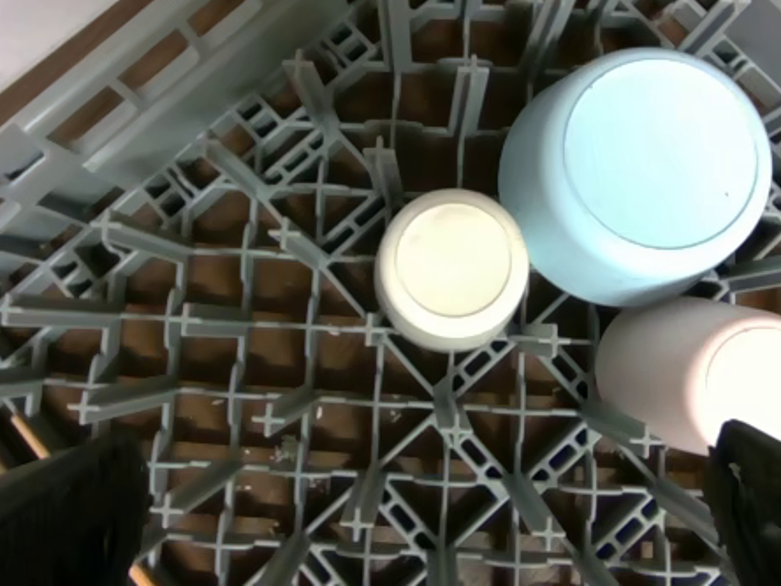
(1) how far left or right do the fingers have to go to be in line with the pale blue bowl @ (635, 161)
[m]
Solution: right by 0.088 metres
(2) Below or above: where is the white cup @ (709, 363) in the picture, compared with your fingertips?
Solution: above
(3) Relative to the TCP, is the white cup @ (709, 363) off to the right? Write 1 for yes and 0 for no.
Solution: 1
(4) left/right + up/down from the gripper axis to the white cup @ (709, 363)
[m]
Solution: right by 0.112 metres; down by 0.054 metres
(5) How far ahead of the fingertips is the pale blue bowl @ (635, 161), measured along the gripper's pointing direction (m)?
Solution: around 0.158 metres
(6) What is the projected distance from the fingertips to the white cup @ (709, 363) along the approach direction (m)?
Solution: around 0.113 metres
